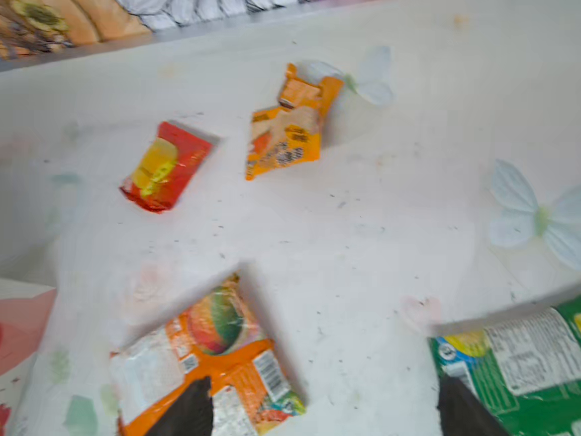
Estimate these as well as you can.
Q1. If the camera pans right, does the green packet seen at x=557, y=365 leave the frame earlier or later than whatever is at the centre right now?
A) earlier
B) later
A1. B

Q2. If I tell a helper to swap the small red packet seen at x=155, y=185 with the green packet seen at x=557, y=365, in which direction would they carry the small red packet seen at x=155, y=185 across the image, right or left?
A) left
B) right
A2. B

Q3. Within the frame, could more equal-width items be lined up side by side to the right of the small red packet seen at x=155, y=185 than to its left?
A) yes
B) no
A3. A

Q4. A graduated filter darkens the photo progressively toward its bottom edge. Which of the small red packet seen at x=155, y=185 or the green packet seen at x=557, y=365 gets darkened more?
A) the green packet
B) the small red packet
A4. A

Q5. If the gripper ignored the item closer to the image's top edge, which of the small red packet seen at x=155, y=185 or the green packet seen at x=557, y=365 would it pick?
A) the small red packet
B) the green packet
A5. B

